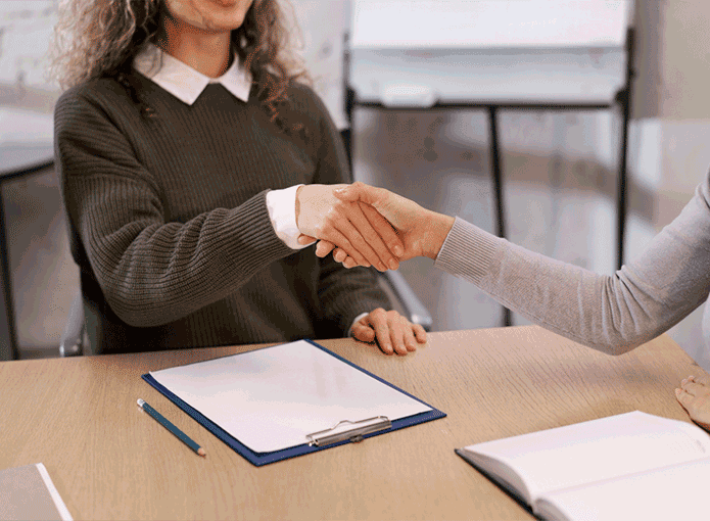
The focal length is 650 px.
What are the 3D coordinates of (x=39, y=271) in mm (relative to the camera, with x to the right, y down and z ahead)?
(-971, 33, 2012)

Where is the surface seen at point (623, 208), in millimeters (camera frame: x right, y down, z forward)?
(859, -165, 2092)

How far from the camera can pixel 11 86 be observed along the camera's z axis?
1.95 metres

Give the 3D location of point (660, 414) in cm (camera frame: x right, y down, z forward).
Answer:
(36, 18, 76)

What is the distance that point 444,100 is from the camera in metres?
1.99

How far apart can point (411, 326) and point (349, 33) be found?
130 cm

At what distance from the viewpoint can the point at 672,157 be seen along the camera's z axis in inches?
78.1

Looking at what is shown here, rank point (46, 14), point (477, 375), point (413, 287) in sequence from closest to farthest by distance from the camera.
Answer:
point (477, 375), point (46, 14), point (413, 287)

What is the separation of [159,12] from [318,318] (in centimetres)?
67

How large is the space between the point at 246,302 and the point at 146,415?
0.49 metres

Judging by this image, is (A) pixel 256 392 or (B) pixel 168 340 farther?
(B) pixel 168 340

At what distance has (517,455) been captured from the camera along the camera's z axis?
0.60 m

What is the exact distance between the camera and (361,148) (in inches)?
91.2

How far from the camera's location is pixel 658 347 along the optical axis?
977mm

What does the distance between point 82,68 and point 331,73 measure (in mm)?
1097

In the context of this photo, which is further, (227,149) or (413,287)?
(413,287)

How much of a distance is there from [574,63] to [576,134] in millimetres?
447

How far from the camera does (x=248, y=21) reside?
139 centimetres

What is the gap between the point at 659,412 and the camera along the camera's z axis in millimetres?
768

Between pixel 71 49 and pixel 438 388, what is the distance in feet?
3.30

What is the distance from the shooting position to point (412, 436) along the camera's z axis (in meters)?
0.69

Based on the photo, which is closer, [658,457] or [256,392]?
[658,457]

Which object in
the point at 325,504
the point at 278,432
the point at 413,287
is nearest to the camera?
the point at 325,504
